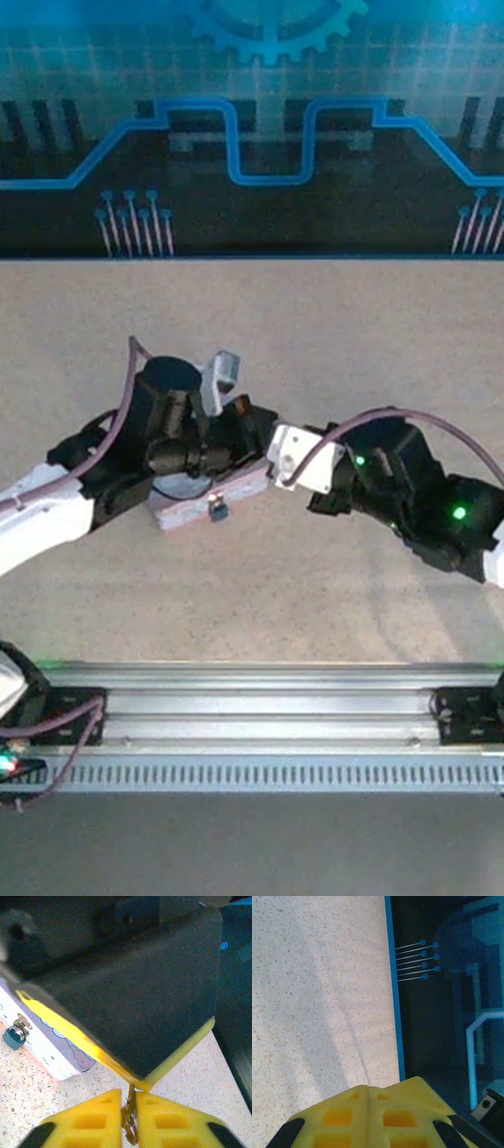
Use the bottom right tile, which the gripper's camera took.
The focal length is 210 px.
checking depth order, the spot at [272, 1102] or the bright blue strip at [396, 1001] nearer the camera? spot at [272, 1102]
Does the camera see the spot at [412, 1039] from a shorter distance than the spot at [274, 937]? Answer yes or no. no
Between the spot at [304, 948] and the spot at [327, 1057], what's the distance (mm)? 199
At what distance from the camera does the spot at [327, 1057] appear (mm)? 381
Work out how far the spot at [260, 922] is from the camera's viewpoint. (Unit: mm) 273
